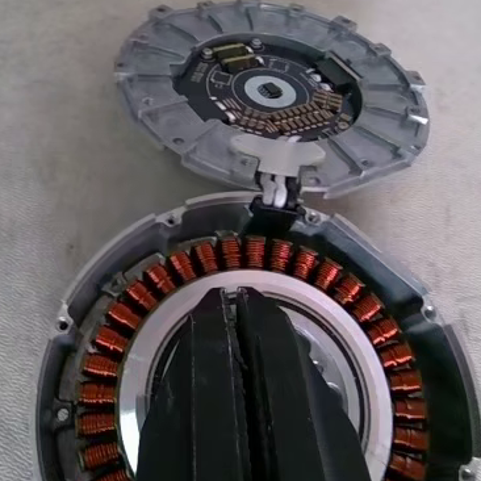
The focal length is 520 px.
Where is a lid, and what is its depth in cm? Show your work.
Pixel: (266, 95)
Edge pixels: (130, 37), (417, 156)
Size in the image = √((417 − 130)² + (156 − 37)²) = 311 px
Actual size ≈ 8.7 cm
Distance from the camera = focal length × actual size / size in the image = 520 × 8.7 / 311 = 14.5 cm
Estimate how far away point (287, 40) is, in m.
0.167
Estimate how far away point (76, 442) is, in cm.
10.7
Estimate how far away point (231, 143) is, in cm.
12.8
